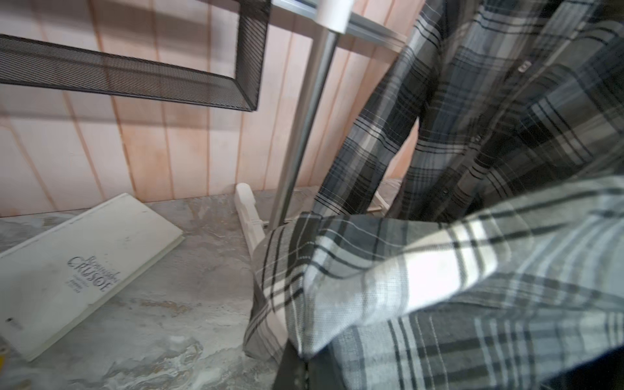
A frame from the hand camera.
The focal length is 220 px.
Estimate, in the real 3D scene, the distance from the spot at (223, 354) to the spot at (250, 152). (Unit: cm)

36.0

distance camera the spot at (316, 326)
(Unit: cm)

7.4

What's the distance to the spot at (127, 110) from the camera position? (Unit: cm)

35.1

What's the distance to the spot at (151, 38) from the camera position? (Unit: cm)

31.3

